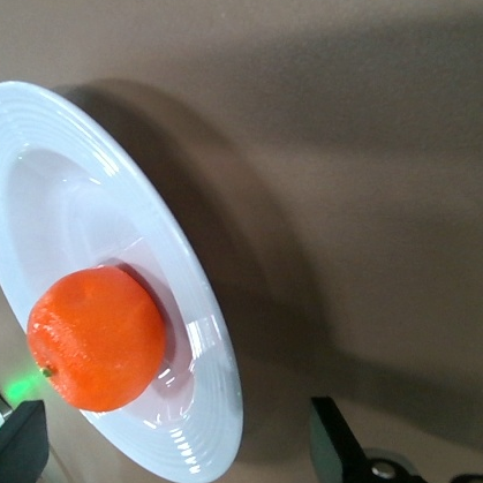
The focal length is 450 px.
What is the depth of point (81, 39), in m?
0.198
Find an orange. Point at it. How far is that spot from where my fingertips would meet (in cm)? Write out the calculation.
Where the fingertips would meet: pixel (179, 405), depth ≈ 16.4 cm
Orange: pixel (97, 336), depth ≈ 20.5 cm
Forward = object depth − fingertip depth = 20.5 − 16.4 = 4.1 cm
Right of the fingertips ≈ -4.1 cm
Down from the fingertips ≈ -1.7 cm
Total distance = √(forward² + right² + down²) = √(4.1² + (-4.1)² + (-1.7)²) = 6.0 cm
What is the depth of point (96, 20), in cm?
18.5
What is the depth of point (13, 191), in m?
0.248
